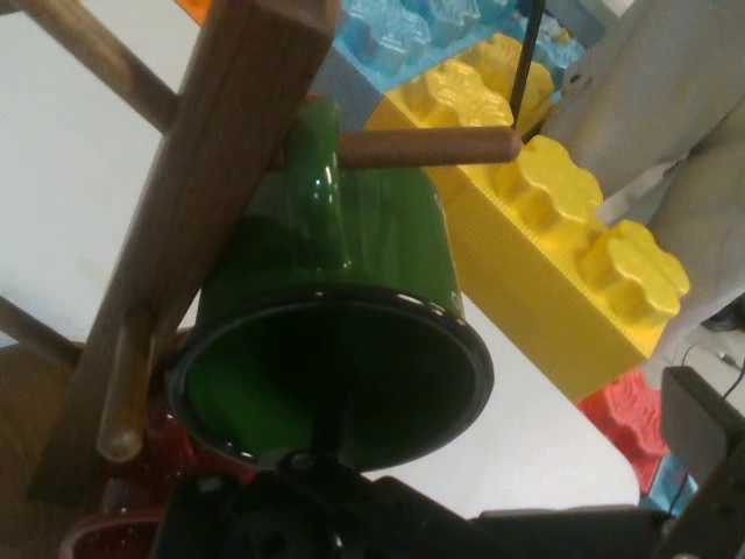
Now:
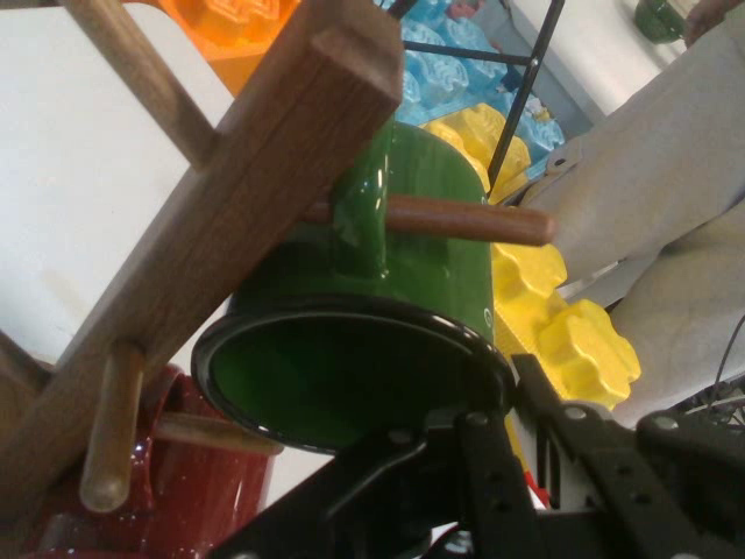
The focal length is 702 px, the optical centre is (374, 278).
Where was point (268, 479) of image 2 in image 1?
hidden
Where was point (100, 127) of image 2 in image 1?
[112, 114]
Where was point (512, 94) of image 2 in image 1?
[527, 19]
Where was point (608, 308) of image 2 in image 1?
[649, 224]
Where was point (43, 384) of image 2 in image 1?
[76, 360]
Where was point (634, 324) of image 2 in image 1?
[674, 236]
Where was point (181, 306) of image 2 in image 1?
[177, 269]
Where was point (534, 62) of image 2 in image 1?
out of view
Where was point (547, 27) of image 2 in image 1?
out of view
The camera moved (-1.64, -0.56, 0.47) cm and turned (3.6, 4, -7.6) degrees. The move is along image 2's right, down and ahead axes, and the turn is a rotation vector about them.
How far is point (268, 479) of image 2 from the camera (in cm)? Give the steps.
In image 1: hidden, so can't triangulate
Depth ≈ 30.9 cm
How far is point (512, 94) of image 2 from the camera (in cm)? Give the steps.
In image 1: (527, 19)
Lens distortion: small
With the camera's turn undone = (527, 19) rotated by (-3.6, -4, 7.6) degrees = (503, 90)
Disparity in x = 503 - 512 = -9 px, too small to triangulate
Depth ≈ 112.2 cm
